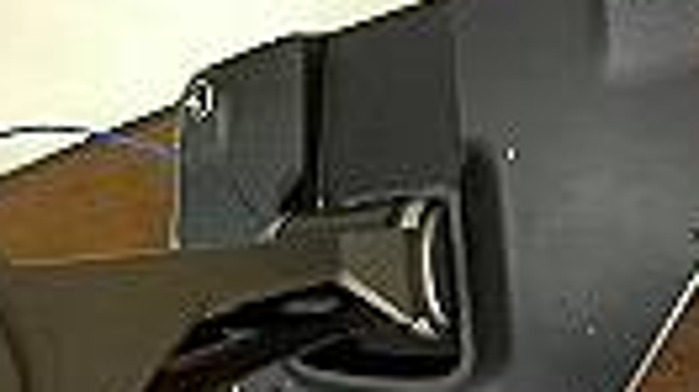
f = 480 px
Depth reading at pixel column 225, row 373? Answer in millimeters. No need to be exact. 240 mm.
What margin of depth does pixel column 352, row 198 have over pixel column 336, row 251? Answer in millimeters. No need to be exact. 236 mm.
quick q: pixel column 632, row 50 under 300 mm from the cam? No.
How far off is pixel column 542, row 352 from whoever took this picture? Answer in millimeters. No need to be exact. 396 mm.
